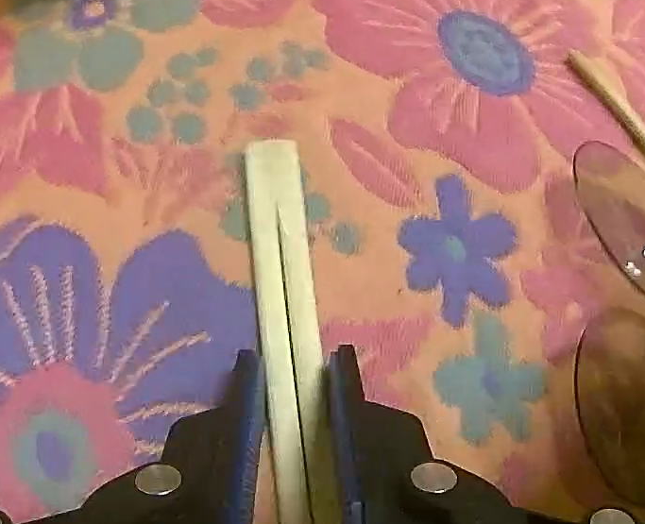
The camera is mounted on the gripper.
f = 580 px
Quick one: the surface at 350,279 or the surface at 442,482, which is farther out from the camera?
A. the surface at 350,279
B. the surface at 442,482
A
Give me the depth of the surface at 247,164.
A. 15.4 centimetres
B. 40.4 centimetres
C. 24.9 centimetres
A
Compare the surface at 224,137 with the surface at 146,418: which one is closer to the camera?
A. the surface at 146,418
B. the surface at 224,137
A
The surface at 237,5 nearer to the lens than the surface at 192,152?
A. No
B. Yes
A
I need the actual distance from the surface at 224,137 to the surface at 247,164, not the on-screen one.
1.2 centimetres
